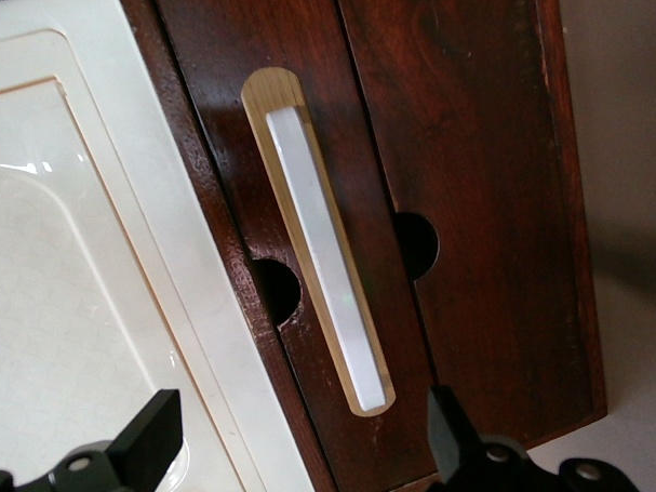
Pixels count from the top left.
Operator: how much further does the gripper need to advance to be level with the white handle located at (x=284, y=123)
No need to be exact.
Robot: 3 cm.
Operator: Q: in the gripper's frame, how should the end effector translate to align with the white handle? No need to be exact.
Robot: Left: 1 cm, up: 10 cm.
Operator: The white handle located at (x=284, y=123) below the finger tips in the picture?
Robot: No.
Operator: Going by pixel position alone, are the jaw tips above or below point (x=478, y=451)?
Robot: Above.
